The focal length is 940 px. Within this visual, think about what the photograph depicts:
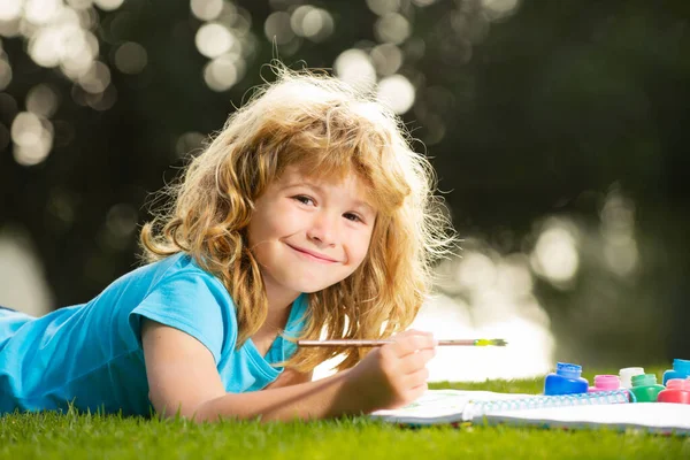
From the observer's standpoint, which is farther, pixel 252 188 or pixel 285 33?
pixel 285 33

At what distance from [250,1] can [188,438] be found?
925cm

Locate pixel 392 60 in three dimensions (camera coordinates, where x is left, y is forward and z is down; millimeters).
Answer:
(-532, 10453, -1892)

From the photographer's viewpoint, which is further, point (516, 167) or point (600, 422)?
point (516, 167)

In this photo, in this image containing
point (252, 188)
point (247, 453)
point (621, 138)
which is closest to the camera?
point (247, 453)

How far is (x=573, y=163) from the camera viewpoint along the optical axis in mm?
10227

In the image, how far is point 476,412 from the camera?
2.26 metres

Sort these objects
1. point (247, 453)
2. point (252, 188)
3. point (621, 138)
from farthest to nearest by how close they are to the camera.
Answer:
point (621, 138) > point (252, 188) > point (247, 453)

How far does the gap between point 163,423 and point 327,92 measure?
1.35 m

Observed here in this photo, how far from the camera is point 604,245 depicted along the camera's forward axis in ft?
34.4

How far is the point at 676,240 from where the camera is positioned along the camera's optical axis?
33.7 ft

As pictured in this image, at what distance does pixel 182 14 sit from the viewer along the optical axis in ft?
34.1

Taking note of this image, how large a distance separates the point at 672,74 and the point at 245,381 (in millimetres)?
8328

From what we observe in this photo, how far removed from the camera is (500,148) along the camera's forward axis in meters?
10.2

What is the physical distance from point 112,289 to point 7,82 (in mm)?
8071

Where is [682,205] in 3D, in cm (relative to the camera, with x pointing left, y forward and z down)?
(-360, 999, -26)

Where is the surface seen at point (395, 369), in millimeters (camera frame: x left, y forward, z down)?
(-113, 2121, 316)

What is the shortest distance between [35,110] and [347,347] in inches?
321

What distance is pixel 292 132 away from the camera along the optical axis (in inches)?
112

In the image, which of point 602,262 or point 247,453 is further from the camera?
point 602,262

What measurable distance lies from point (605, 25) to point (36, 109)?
6.35 m

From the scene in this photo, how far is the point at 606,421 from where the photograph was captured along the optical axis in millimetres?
2146

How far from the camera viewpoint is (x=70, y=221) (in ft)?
34.0
